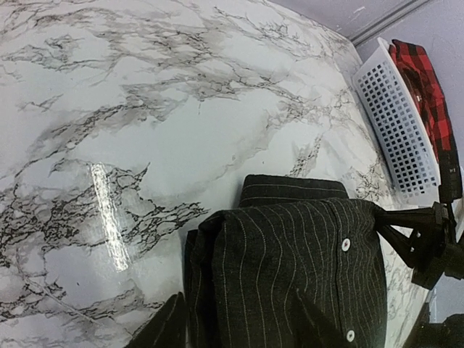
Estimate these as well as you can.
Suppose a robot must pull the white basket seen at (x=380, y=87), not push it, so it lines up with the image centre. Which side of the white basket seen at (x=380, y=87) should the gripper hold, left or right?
left
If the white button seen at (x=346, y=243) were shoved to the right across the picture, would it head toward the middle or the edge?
the edge
